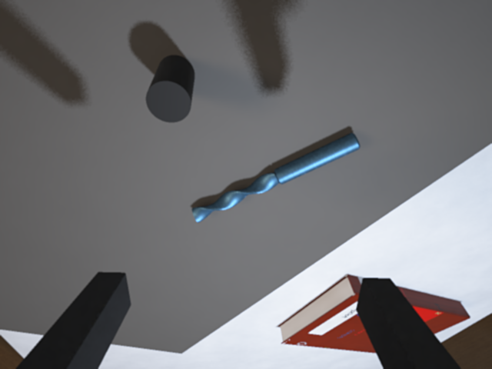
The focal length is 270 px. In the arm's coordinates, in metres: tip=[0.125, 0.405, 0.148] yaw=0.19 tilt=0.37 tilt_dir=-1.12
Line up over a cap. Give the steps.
Cap: at (171, 89)
Where the gripper would land: (230, 142)
Offset right in the picture ≈ -0.023 m
Offset up in the picture ≈ 0.046 m
Picture right, in the arm's axes = (cos(yaw), sin(yaw)) = (cos(0.19), sin(0.19)) = (0.982, 0.189)
Picture up, in the arm's axes = (-sin(yaw), cos(yaw)) = (-0.189, 0.982)
Move = offset right × picture right + offset up × picture up = -0.023 × (0.982, 0.189) + 0.046 × (-0.189, 0.982) = (-0.031, 0.041) m
Goal = tip + move = (0.125, 0.405) + (-0.031, 0.041) = (0.094, 0.446) m
Distance to move = √((-0.031)² + 0.041²) = 0.051 m
Already lined up (within 0.02 m)? 0.051 ≥ 0.02, so no
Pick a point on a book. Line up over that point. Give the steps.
Book: at (344, 323)
Where the gripper would land: (230, 142)
Offset right in the picture ≈ 0.122 m
Offset up in the picture ≈ -0.234 m
Picture right, in the arm's axes = (cos(yaw), sin(yaw)) = (cos(0.19), sin(0.19)) = (0.982, 0.189)
Picture up, in the arm's axes = (-sin(yaw), cos(yaw)) = (-0.189, 0.982)
Move = offset right × picture right + offset up × picture up = 0.122 × (0.982, 0.189) + (-0.234) × (-0.189, 0.982) = (0.164, -0.207) m
Goal = tip + move = (0.125, 0.405) + (0.164, -0.207) = (0.289, 0.198) m
Distance to move = √(0.164² + (-0.207)²) = 0.264 m
Already lined up (within 0.02 m)? 0.264 ≥ 0.02, so no
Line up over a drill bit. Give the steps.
Drill bit: at (284, 174)
Where the gripper would land: (230, 142)
Offset right in the picture ≈ 0.032 m
Offset up in the picture ≈ -0.017 m
Picture right, in the arm's axes = (cos(yaw), sin(yaw)) = (cos(0.19), sin(0.19)) = (0.982, 0.189)
Picture up, in the arm's axes = (-sin(yaw), cos(yaw)) = (-0.189, 0.982)
Move = offset right × picture right + offset up × picture up = 0.032 × (0.982, 0.189) + (-0.017) × (-0.189, 0.982) = (0.035, -0.011) m
Goal = tip + move = (0.125, 0.405) + (0.035, -0.011) = (0.160, 0.394) m
Distance to move = √(0.035² + (-0.011)²) = 0.037 m
Already lined up (within 0.02 m)? 0.037 ≥ 0.02, so no
